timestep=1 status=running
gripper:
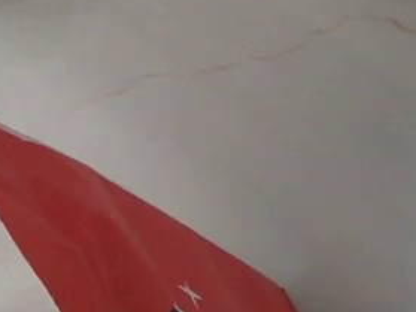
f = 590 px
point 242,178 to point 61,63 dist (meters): 0.139
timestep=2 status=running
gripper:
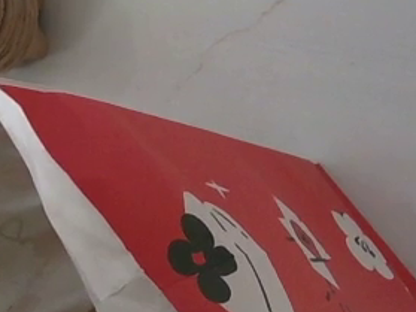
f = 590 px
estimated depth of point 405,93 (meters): 0.330
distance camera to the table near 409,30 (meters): 0.332
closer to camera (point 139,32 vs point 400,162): point 400,162
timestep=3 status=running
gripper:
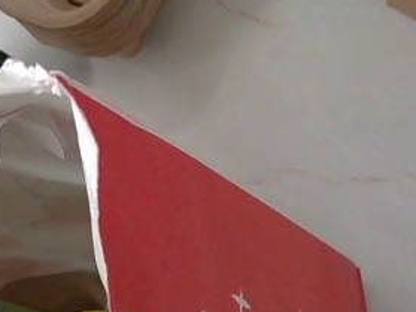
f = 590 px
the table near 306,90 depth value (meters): 0.373
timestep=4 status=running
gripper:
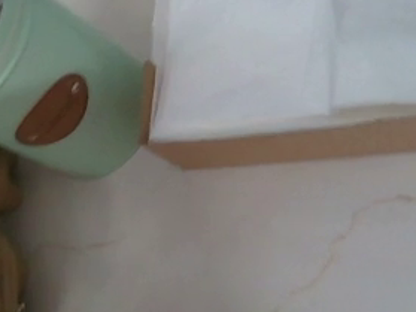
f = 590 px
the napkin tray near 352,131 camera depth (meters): 0.319
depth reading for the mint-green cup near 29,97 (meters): 0.333
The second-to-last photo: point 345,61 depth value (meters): 0.373
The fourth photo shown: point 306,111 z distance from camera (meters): 0.324
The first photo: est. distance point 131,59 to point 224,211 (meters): 0.111
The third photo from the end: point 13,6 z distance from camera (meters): 0.378
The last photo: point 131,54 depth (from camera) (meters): 0.459
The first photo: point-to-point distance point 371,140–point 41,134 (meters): 0.197
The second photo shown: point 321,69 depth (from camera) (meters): 0.350
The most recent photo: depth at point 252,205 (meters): 0.376
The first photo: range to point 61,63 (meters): 0.374
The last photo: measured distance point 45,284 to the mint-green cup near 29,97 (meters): 0.161
